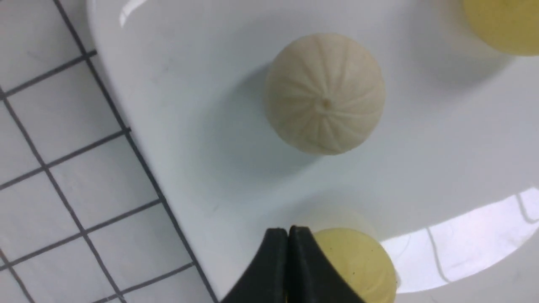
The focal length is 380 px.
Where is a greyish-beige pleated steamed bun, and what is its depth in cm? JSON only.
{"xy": [324, 95], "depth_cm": 14.1}
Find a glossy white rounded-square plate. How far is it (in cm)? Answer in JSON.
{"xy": [190, 126], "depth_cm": 18.4}
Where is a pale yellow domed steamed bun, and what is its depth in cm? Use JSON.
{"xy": [362, 260], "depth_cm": 17.3}
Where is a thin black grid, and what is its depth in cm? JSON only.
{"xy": [63, 126], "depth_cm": 20.0}
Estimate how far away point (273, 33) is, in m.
0.17
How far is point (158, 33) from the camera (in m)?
0.17
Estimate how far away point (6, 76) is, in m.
0.19
